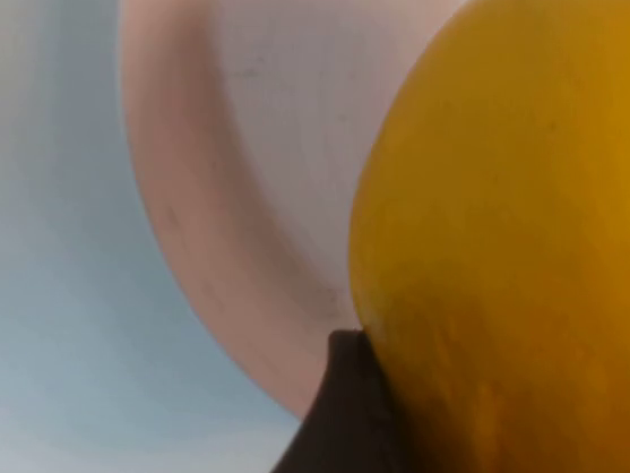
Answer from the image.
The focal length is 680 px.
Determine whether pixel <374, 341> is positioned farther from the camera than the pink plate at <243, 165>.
No
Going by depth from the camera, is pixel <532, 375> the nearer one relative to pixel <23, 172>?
Yes
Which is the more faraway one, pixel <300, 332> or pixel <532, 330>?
Pixel <300, 332>
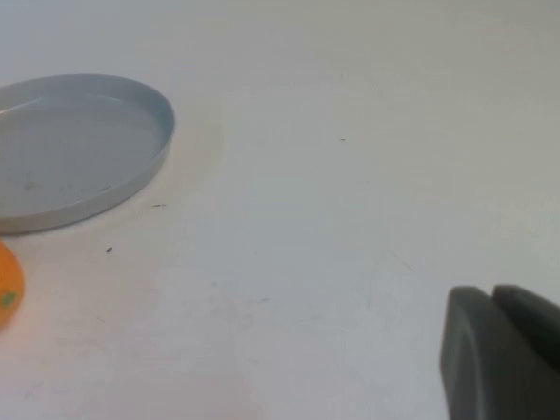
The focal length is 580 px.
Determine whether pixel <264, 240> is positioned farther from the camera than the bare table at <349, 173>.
No
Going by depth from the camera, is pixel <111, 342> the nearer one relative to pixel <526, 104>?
Yes
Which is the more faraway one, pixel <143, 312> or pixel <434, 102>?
Pixel <434, 102>
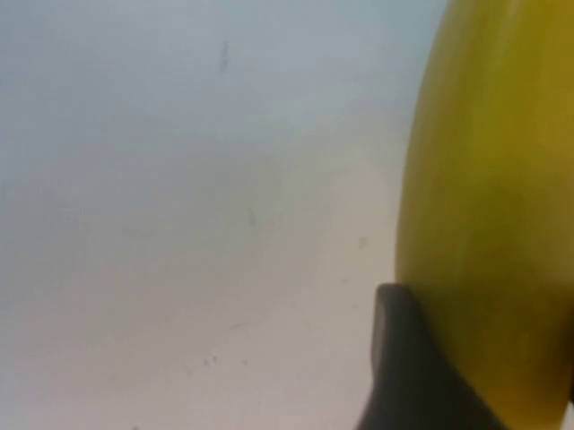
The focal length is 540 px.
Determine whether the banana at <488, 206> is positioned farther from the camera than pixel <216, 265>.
No
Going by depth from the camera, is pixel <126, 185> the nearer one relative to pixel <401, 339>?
No
